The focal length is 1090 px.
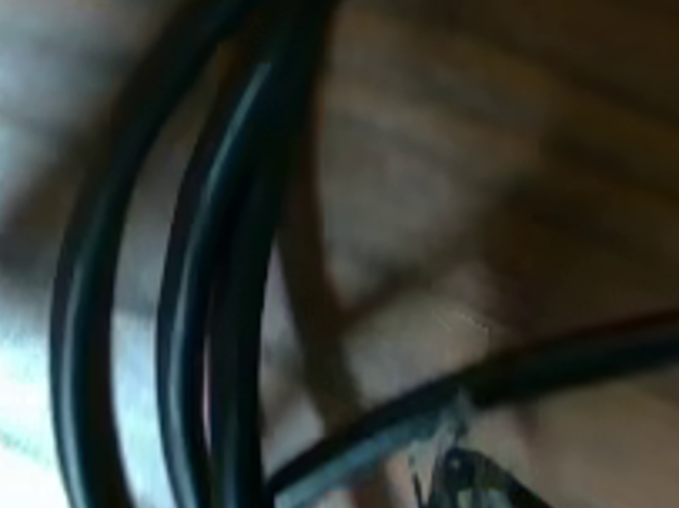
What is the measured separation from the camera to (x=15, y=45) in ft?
0.331

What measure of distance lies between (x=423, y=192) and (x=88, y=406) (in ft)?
0.138

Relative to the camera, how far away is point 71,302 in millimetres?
111

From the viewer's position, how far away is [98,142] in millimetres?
105

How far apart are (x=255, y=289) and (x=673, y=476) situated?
46 millimetres

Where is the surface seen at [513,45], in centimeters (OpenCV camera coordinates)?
(1.5, -1.9, 10.2)

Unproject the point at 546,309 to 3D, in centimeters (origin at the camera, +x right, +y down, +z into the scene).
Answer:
(1.9, 0.5, 11.3)

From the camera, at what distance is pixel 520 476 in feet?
0.393

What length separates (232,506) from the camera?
115 millimetres

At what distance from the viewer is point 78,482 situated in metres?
0.119

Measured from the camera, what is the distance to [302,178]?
0.107 meters

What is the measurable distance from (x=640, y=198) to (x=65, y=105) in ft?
0.179

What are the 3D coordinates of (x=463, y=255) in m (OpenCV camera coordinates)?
(0.011, 0.000, 0.110)

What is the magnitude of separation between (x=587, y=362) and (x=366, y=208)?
0.026 metres

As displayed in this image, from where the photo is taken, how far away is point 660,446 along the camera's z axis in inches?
4.66

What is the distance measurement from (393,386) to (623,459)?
0.024 m

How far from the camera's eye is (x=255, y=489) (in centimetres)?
11.6
